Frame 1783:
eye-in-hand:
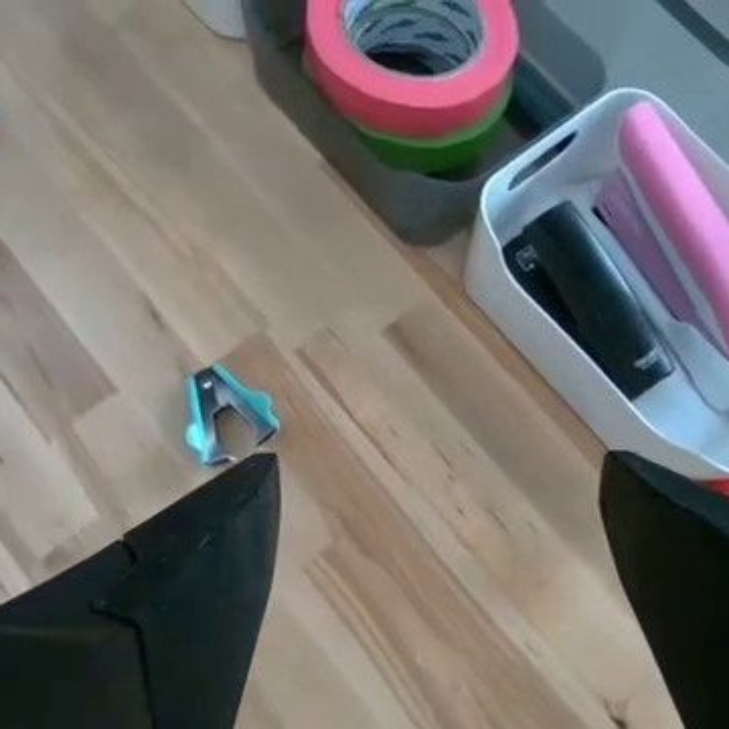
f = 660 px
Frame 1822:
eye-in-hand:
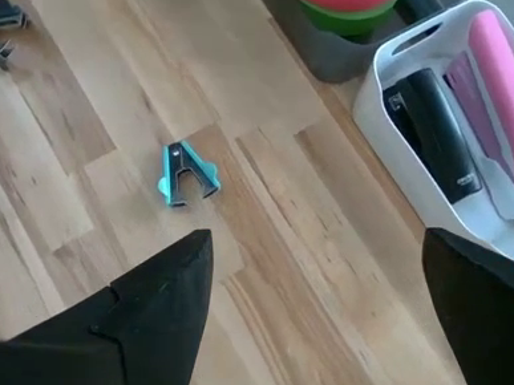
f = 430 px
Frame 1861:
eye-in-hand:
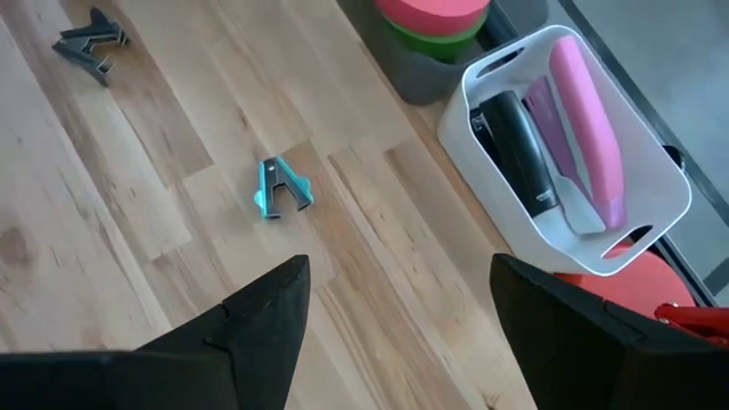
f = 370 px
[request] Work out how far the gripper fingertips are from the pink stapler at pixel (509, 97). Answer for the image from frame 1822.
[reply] 30.5 centimeters
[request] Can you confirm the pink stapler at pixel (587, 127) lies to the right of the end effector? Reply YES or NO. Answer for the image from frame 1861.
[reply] YES
